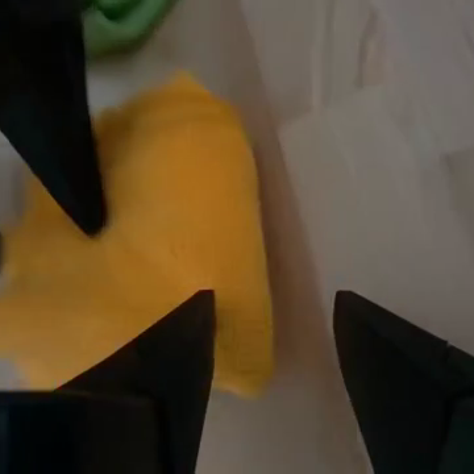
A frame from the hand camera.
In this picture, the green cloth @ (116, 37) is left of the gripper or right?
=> left
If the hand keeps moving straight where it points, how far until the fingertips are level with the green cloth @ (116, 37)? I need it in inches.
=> 4.6 in
